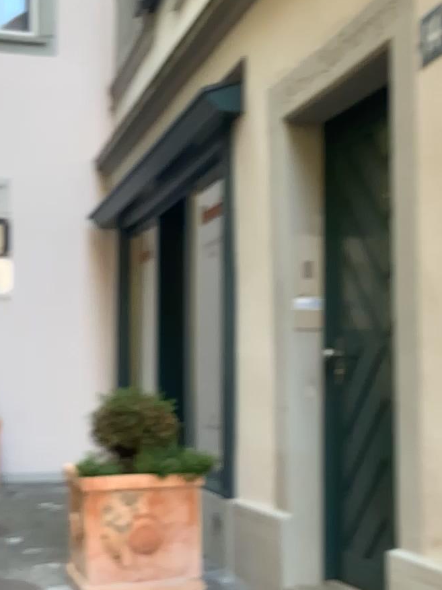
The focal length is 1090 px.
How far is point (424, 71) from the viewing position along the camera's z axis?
3504mm

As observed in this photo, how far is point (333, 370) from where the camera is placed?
474cm

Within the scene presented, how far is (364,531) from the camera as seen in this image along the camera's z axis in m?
4.56

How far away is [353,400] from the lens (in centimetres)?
464

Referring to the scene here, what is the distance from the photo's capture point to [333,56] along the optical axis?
14.1ft

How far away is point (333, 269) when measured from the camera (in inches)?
188

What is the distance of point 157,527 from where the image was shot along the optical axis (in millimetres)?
4848

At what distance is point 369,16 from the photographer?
3992 millimetres
